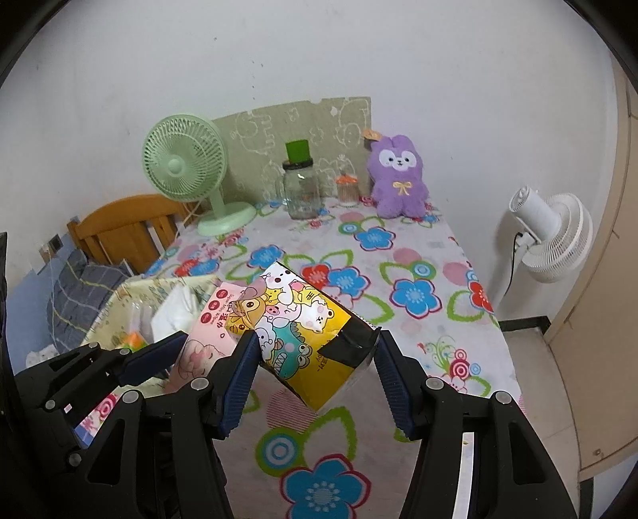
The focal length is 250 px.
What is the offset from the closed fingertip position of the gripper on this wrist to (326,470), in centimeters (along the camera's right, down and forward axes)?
(0.9, 15.5, 5.3)

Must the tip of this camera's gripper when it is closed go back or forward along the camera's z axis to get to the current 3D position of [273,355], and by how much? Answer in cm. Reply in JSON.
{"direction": "back", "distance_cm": 2.5}

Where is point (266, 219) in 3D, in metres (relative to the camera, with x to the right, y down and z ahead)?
(-0.130, -0.137, 0.611)

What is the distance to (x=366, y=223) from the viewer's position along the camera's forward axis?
0.53 meters

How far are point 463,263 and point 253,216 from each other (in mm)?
521

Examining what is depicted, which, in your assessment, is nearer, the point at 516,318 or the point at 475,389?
the point at 475,389

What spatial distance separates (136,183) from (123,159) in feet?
0.39

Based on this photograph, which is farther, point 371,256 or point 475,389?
point 371,256

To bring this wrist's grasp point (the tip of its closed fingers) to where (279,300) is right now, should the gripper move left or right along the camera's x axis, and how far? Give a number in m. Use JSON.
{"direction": "left", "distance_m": 0.020}

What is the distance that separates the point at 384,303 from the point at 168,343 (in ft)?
0.95

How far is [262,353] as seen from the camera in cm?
10.7

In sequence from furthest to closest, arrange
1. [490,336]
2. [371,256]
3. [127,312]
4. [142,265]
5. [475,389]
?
1. [142,265]
2. [371,256]
3. [127,312]
4. [490,336]
5. [475,389]

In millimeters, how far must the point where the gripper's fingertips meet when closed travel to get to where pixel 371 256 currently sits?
329

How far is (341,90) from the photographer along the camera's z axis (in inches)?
19.23

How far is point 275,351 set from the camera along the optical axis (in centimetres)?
10.5

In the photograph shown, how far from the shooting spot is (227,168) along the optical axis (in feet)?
2.15

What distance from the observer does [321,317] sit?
0.12 metres

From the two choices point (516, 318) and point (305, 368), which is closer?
point (305, 368)

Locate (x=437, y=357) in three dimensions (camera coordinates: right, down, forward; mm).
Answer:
(148, 102, 264)

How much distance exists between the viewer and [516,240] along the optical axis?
518mm

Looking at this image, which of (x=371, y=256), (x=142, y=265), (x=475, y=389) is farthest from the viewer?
(x=142, y=265)

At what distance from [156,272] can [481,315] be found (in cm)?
64.9

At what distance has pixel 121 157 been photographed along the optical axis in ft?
2.01

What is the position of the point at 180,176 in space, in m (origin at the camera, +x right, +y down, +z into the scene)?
(-0.294, -0.208, 0.441)

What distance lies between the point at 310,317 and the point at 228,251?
0.45m

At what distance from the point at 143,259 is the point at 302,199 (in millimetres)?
803

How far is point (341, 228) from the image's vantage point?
1.730 feet
